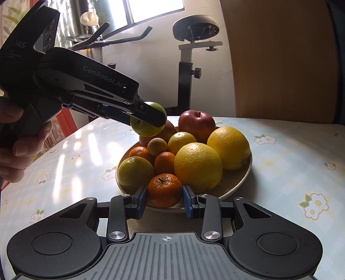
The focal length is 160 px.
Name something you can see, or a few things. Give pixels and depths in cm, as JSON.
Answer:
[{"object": "mandarin", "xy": [164, 190], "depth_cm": 13.0}, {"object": "table", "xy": [291, 155], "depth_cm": 20.5}, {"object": "heaped plate", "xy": [239, 183], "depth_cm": 15.8}]

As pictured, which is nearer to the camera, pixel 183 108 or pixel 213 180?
pixel 213 180

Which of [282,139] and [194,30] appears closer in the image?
[282,139]

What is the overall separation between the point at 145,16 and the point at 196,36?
758mm

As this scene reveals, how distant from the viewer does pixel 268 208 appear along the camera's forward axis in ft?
0.482

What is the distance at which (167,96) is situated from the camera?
1115 millimetres

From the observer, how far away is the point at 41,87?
96mm

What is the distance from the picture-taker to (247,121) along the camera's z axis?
13.45 inches

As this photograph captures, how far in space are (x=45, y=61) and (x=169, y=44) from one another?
40.79 inches

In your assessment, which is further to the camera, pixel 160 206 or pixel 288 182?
pixel 288 182

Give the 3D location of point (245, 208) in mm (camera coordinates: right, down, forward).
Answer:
(46, 33, 80)

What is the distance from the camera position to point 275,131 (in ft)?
0.897

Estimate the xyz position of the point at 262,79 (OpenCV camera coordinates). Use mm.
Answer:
(240, -176, 315)

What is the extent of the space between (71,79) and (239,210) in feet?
0.451

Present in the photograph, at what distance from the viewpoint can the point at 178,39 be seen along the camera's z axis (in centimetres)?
55.9

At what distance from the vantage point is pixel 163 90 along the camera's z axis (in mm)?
1103

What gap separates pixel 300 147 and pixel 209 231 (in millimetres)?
274

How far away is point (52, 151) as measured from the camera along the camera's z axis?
433 mm
